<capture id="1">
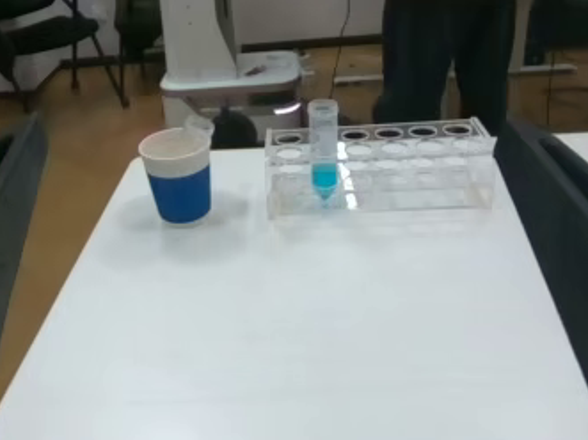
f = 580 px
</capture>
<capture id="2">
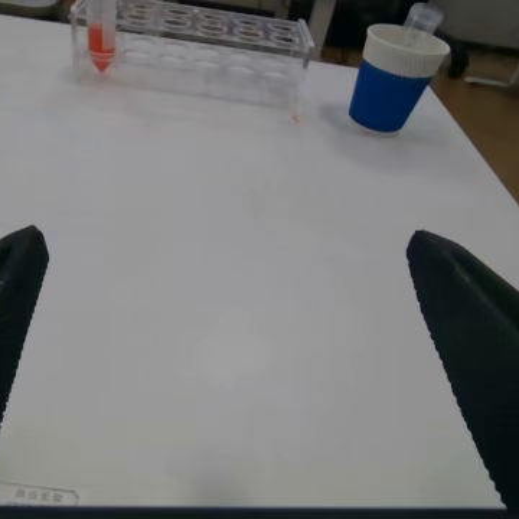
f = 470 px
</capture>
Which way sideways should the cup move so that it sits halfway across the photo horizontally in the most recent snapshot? left
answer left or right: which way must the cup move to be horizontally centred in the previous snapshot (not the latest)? right
